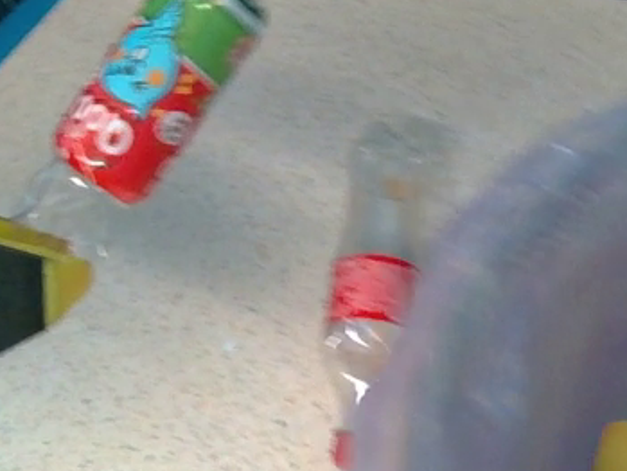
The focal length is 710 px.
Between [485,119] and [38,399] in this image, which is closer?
[38,399]

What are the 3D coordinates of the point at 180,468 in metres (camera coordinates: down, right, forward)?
(0.158, -0.091, 0.480)

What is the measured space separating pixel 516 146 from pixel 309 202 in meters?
0.166

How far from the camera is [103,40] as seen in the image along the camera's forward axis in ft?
2.456

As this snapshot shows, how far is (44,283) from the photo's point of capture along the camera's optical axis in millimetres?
324

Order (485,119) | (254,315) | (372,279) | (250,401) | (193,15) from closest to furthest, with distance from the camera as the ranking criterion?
1. (193,15)
2. (372,279)
3. (250,401)
4. (254,315)
5. (485,119)

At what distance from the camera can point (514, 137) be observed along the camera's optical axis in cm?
55.6

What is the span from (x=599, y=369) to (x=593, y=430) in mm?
15

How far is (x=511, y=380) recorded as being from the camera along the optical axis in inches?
7.11

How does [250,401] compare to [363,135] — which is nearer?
[250,401]

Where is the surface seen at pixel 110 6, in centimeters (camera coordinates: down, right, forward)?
(-26.2, -23.2, 77.7)

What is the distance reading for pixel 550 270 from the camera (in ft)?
0.638

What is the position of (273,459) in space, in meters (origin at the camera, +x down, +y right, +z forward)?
(0.147, -0.027, 0.470)

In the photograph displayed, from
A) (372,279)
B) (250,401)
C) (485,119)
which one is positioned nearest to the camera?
(372,279)

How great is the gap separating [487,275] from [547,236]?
0.022 meters

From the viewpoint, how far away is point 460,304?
184 millimetres

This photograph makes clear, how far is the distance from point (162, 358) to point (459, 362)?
0.385 metres

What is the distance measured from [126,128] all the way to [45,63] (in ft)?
1.580

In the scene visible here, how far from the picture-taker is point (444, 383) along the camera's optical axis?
17.4 cm

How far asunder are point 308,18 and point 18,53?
0.345m

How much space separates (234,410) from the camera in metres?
0.493

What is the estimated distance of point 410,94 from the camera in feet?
1.982

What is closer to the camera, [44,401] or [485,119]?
[44,401]
